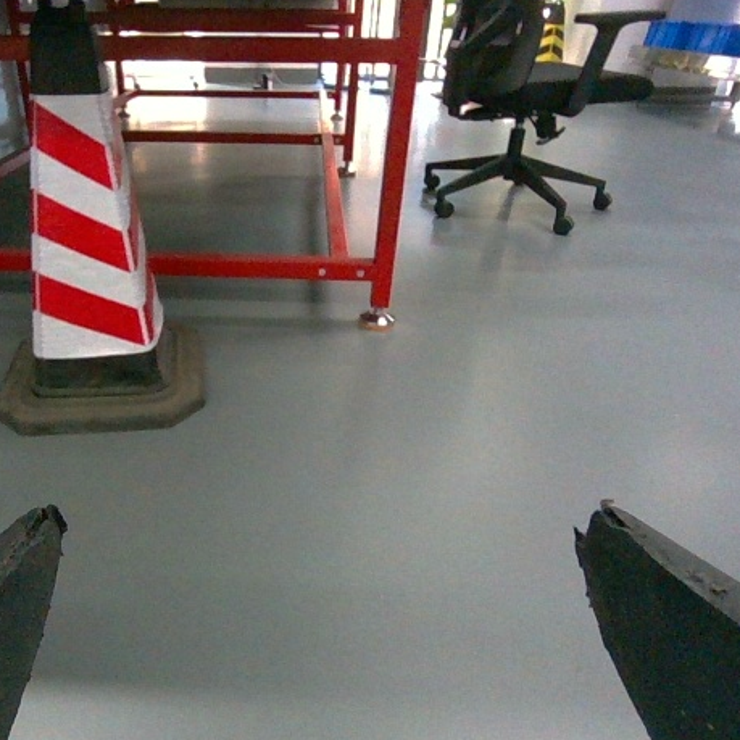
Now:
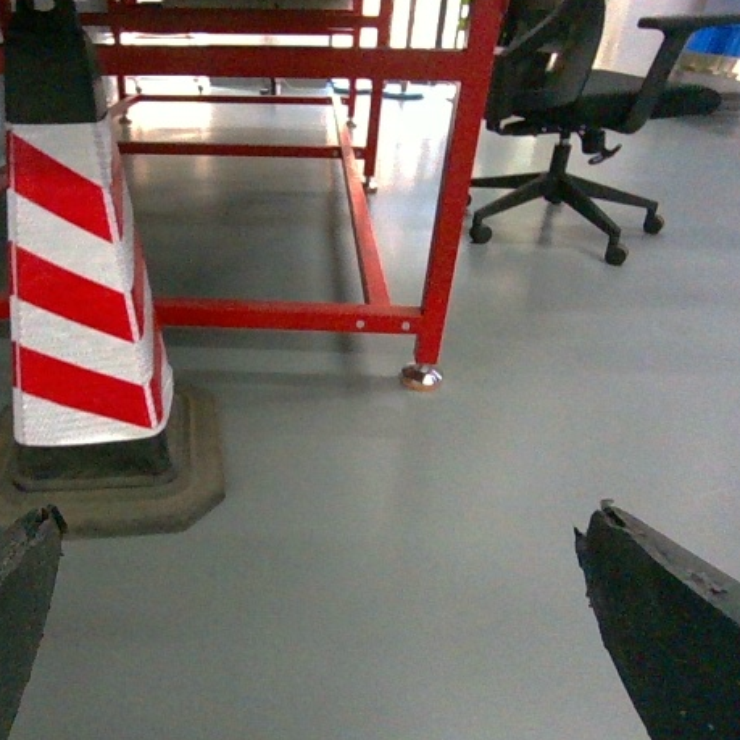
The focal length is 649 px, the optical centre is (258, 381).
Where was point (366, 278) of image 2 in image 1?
[332, 239]
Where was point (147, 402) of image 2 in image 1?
[141, 322]
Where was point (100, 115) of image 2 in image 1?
[104, 88]
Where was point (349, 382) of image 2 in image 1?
[314, 325]
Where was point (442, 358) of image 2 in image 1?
[393, 303]
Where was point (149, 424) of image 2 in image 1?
[142, 341]
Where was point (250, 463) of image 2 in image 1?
[228, 382]
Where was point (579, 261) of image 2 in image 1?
[530, 232]
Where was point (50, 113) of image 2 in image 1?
[64, 86]
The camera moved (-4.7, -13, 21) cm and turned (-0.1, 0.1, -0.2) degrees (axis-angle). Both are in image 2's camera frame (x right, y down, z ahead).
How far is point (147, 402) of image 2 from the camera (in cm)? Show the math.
Same point in image 1: (141, 322)
Lens distortion: small
With the camera's turn undone = (141, 322) rotated by (0.1, -0.1, 0.2) degrees = (140, 320)
Shift in y = 320 - 402 = -82 px
Pixels from centre = 320 - 381 = -61 px
Depth = (focal length × move down - pixels from centre × move ahead) / shift = (649 × (-13) - (-61) × 21) / (-82) = (-8437 - (-1281)) / (-82) = -7156 / (-82) = 87.3 cm
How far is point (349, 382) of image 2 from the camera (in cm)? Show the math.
Same point in image 1: (314, 325)
Lens distortion: small
With the camera's turn undone = (314, 325) rotated by (0.1, -0.1, 0.2) degrees = (313, 324)
Shift in y = 324 - 382 = -58 px
Pixels from centre = 324 - 381 = -57 px
Depth = (focal length × move down - pixels from centre × move ahead) / shift = (649 × (-13) - (-57) × 21) / (-58) = (-8437 - (-1197)) / (-58) = -7240 / (-58) = 124.8 cm
